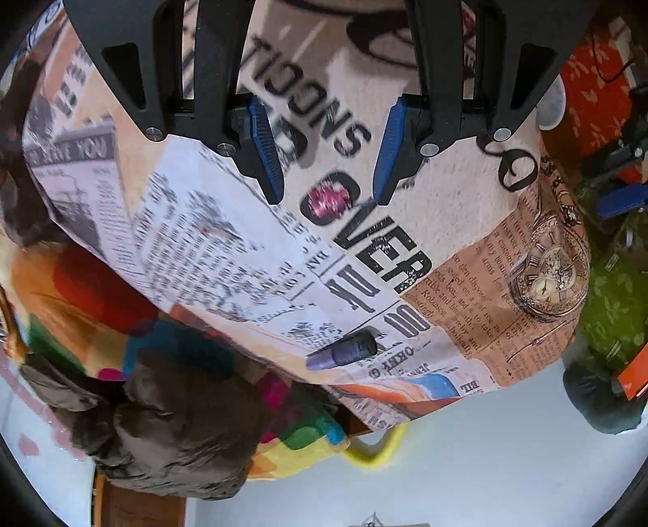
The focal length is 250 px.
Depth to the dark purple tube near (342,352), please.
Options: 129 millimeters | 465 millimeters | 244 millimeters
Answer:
244 millimeters
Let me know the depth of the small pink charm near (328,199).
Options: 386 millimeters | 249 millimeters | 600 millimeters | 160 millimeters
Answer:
160 millimeters
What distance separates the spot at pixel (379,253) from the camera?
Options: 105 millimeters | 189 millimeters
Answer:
189 millimeters
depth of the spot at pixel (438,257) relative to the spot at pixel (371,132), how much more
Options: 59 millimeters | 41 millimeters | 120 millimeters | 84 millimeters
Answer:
59 millimeters
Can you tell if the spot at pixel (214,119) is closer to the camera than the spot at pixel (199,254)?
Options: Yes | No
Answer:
Yes
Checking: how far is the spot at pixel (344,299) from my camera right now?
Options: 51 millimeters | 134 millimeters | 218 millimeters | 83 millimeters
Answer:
218 millimeters
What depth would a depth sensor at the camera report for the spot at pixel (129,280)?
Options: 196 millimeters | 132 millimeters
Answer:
196 millimeters
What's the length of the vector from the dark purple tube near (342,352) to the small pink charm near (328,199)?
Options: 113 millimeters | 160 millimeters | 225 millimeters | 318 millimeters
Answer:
160 millimeters
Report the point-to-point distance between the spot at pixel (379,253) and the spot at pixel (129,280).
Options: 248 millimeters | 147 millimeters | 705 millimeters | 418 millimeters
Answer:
248 millimeters
